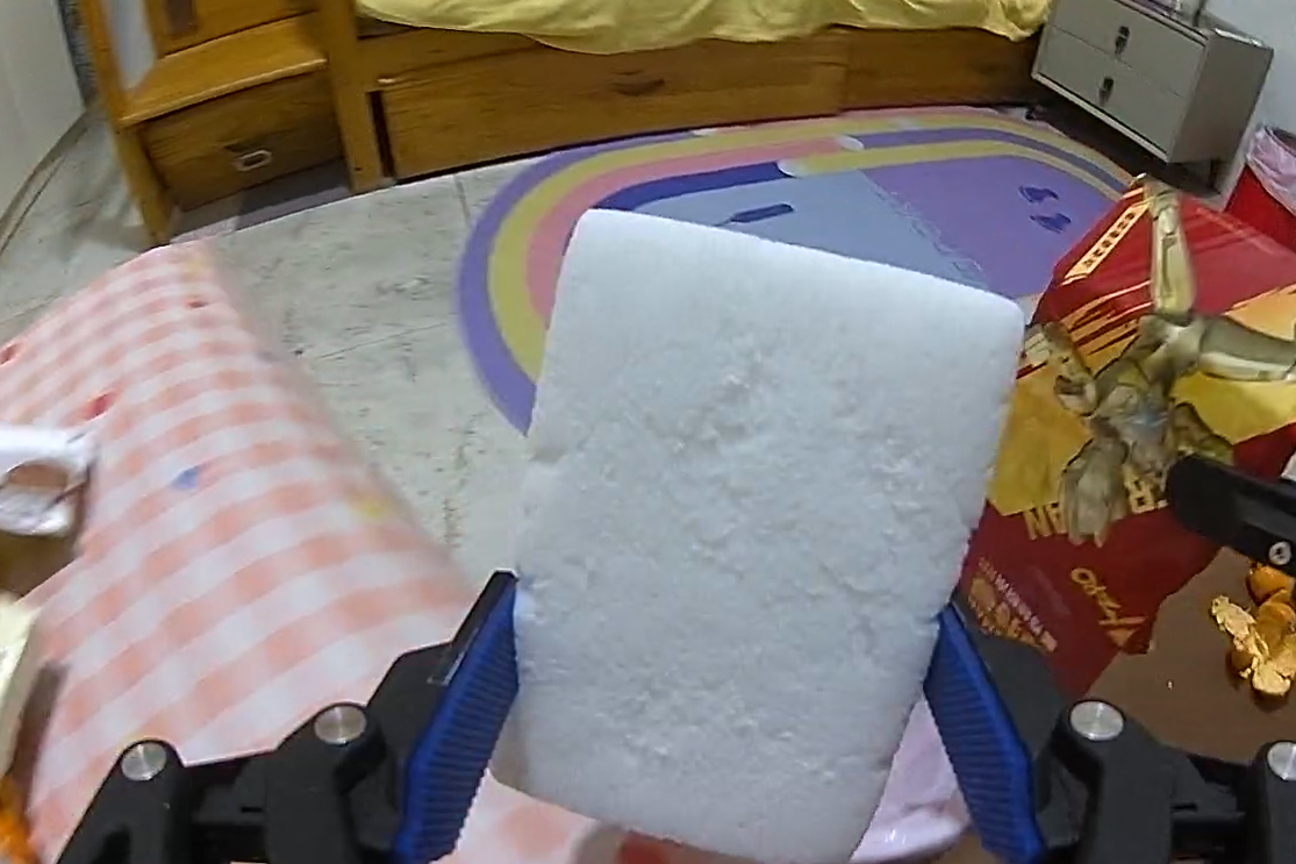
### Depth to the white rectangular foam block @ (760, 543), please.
100 mm from the camera.

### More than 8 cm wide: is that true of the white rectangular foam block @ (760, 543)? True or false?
False

